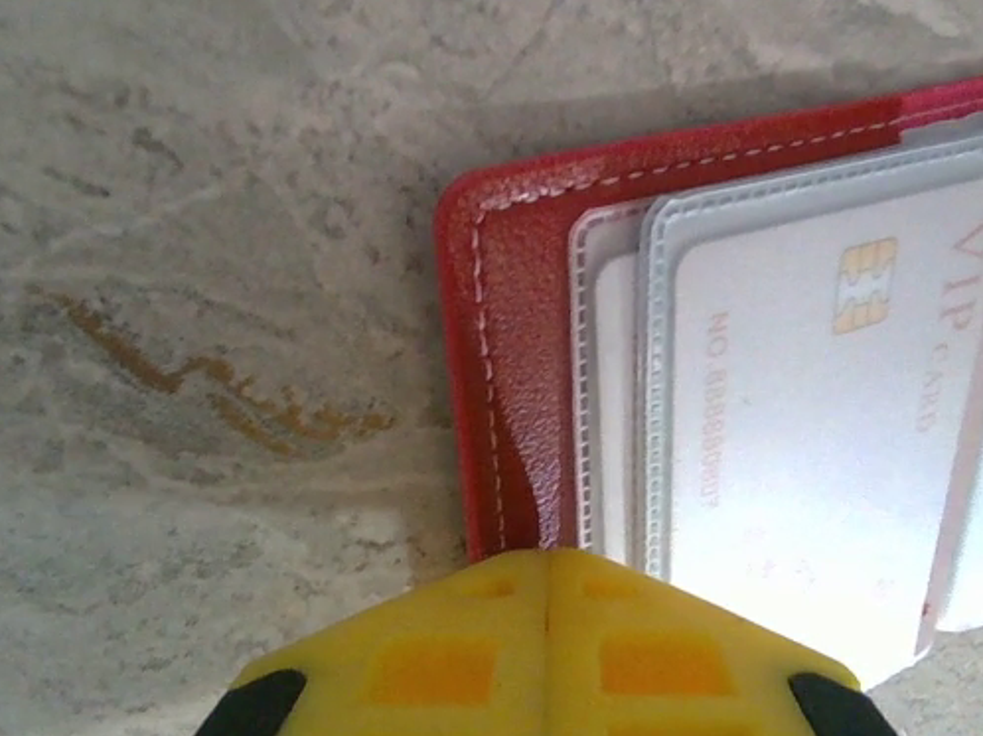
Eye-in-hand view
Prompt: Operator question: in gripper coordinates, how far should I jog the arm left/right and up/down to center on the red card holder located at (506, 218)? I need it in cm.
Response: Shift 0.4 cm to the left and 4.6 cm up.

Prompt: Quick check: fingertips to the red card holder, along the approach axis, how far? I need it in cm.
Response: 0.6 cm forward.

